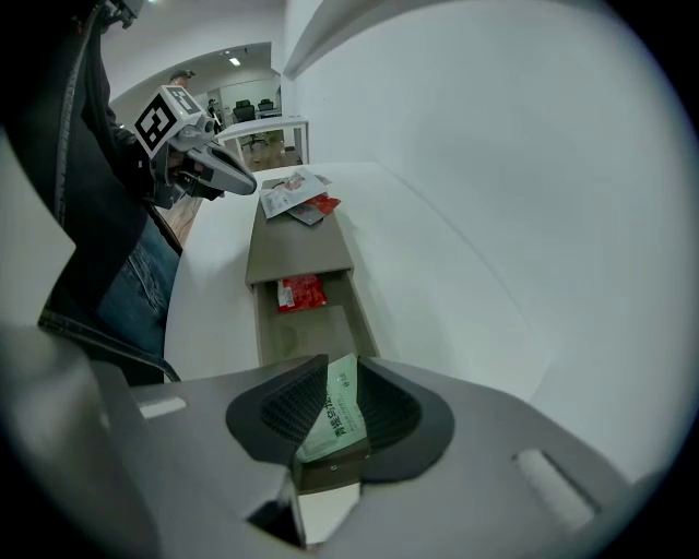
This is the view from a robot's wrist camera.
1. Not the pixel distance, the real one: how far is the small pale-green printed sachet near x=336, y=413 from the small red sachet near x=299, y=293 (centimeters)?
14.4 centimeters
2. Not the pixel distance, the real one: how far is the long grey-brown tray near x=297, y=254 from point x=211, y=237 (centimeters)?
24.8 centimeters
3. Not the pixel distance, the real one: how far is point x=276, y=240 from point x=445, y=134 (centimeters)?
44.3 centimeters
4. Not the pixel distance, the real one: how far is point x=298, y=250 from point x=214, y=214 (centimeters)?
31.7 centimeters
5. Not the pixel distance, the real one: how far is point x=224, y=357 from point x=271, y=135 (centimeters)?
445.7 centimeters
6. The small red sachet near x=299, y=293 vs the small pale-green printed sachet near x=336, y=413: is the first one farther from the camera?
yep
